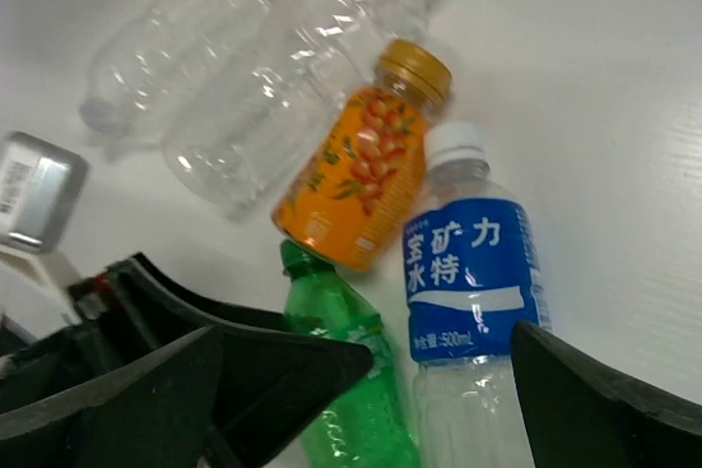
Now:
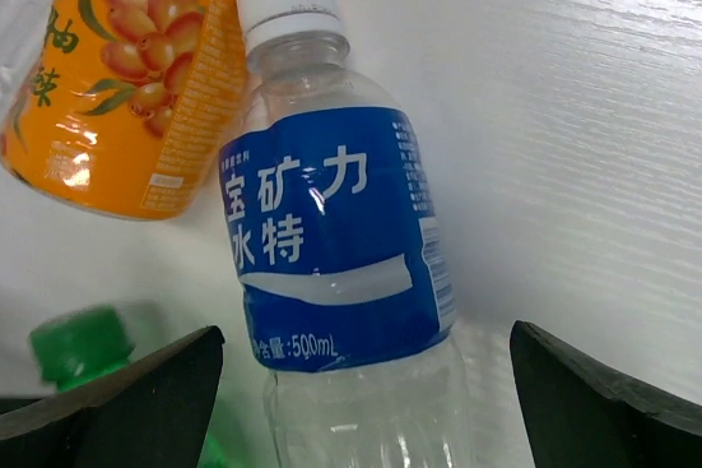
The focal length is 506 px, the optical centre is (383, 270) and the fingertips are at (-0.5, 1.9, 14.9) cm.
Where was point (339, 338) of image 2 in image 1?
[474, 334]
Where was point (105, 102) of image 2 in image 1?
[344, 192]
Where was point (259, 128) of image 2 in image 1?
[434, 208]
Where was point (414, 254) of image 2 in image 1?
[526, 287]
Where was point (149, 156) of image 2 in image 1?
[360, 226]
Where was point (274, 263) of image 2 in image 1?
[438, 284]
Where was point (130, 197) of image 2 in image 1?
[344, 251]
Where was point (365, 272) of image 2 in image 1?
[494, 293]
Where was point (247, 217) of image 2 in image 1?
[423, 258]
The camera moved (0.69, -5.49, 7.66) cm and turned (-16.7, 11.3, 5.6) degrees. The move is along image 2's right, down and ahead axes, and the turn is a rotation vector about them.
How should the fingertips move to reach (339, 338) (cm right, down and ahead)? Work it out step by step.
In image 1: (474, 334)
Lens distortion: small
Without the rotation = (474, 334) rotated by (16.7, -11.3, -5.6) degrees = (371, 181)
Disparity in y = 181 - 338 = -157 px
Pixels from centre = 181 - 270 = -89 px
Depth = (focal length * move down - pixels from centre * move ahead) / disparity = (506 * (-5.49) - (-89) * 7.66) / (-157) = (-2777.94 - (-681.74)) / (-157) = -2096.2 / (-157) = 13.4 cm
Right of the camera = (x - centre x) * depth / focal length = (339 - 383) * 13.4 / 506 = -1.2 cm
Down from the camera = (y - centre y) * depth / focal length = (338 - 270) * 13.4 / 506 = 1.8 cm
From the fingertips = (right, down, depth) - fingertips = (-1.2, 1.8, 13.4) - (-0.5, 1.9, 14.9) = (-0.7, -0.1, -1.5) cm
Is that point where the fingertips would close? maybe
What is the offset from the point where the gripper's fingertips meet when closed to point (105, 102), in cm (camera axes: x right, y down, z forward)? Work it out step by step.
In image 1: (344, 192)
Lens distortion: small
Without the rotation = (344, 192) rotated by (16.7, -11.3, -5.6) degrees = (215, 32)
Disparity in x = 215 - 105 = 110 px
Pixels from centre = 215 - 383 = -168 px
Depth = (focal length * move right - pixels from centre * move ahead) / disparity = (506 * 0.69 - (-168) * 7.66) / 110 = (349.14 - (-1286.88)) / 110 = 1636.02 / 110 = 14.9 cm
Right of the camera = (x - centre x) * depth / focal length = (105 - 383) * 14.9 / 506 = -8.2 cm
Down from the camera = (y - centre y) * depth / focal length = (102 - 270) * 14.9 / 506 = -4.9 cm
From the fingertips = (right, down, depth) - fingertips = (-8.2, -4.9, 14.9) - (-0.5, 1.9, 14.9) = (-7.7, -6.8, 0.0) cm
Is that point where the fingertips would close? no
